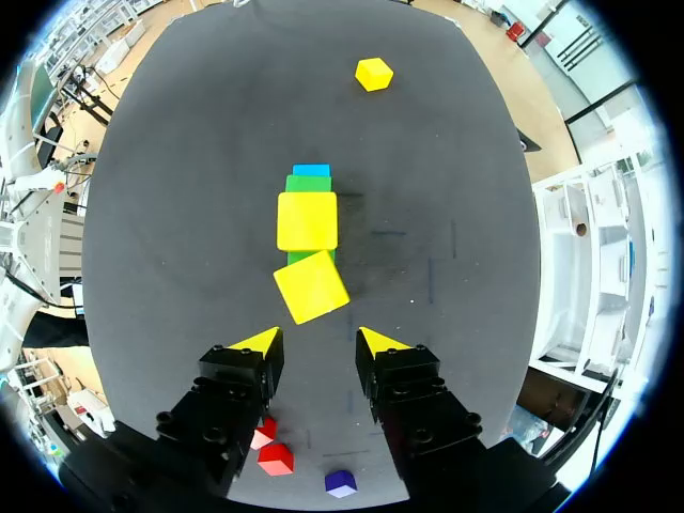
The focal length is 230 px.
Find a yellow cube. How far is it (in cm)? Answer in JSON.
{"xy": [310, 283], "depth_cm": 11.2}
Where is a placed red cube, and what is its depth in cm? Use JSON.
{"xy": [264, 435], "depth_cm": 15.7}
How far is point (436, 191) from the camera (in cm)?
21.5
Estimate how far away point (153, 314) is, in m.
0.186
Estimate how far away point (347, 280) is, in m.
0.203
